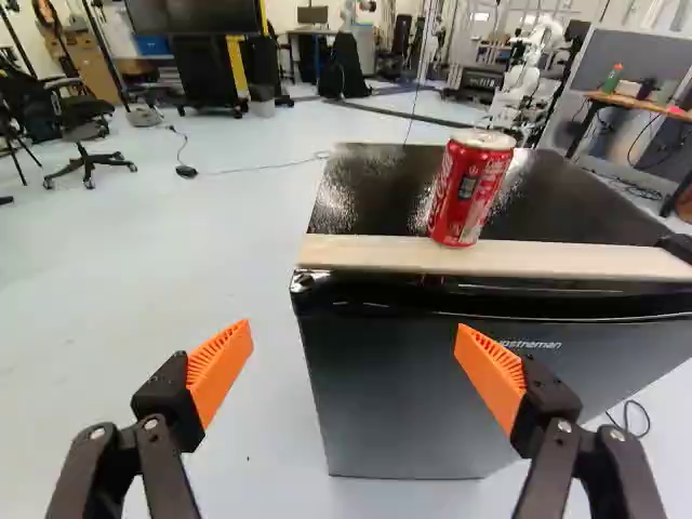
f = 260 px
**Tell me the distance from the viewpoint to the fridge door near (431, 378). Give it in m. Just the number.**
0.325

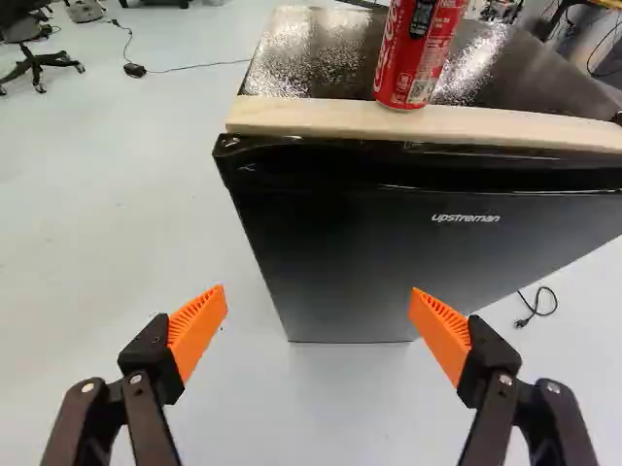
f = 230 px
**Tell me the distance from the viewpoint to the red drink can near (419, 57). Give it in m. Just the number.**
0.184

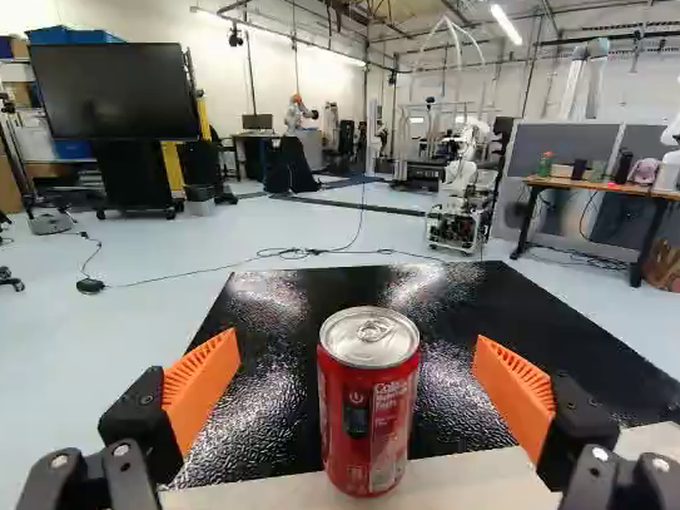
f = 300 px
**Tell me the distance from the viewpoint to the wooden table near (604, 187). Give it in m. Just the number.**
2.282

